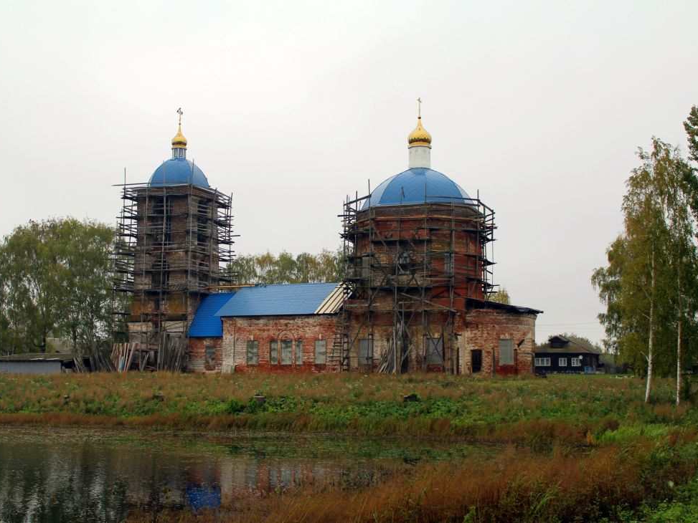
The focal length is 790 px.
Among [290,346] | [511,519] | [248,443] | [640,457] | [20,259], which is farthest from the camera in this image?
[20,259]

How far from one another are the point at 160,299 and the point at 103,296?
10.7 metres

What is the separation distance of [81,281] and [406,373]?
26.5 m

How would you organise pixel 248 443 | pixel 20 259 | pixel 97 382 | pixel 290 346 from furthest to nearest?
pixel 20 259 > pixel 290 346 > pixel 97 382 > pixel 248 443

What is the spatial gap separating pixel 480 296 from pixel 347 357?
7.93 metres

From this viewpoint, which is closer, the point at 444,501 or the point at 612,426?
the point at 444,501

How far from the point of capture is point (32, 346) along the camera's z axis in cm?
5287

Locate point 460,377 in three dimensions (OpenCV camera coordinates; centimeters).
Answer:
(482, 499, 3430)

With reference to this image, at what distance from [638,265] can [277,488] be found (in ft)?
52.0

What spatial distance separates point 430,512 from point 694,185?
17004 millimetres

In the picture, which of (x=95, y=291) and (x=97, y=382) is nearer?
(x=97, y=382)

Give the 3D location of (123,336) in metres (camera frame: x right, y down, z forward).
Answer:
(-15.14, 5.04, 53.12)

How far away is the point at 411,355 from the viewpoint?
38301 mm

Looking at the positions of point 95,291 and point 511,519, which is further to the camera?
point 95,291

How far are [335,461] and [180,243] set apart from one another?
29268 mm

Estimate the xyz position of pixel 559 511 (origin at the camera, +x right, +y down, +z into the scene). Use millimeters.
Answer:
(3497, 4173, 13266)

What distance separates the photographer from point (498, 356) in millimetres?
37770

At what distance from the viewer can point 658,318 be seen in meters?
25.6

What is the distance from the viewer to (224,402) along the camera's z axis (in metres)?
27.5

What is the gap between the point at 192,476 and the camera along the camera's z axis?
17091 millimetres

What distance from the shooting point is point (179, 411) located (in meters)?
27.2

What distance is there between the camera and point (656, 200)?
2606 cm

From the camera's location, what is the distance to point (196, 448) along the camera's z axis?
2117 centimetres
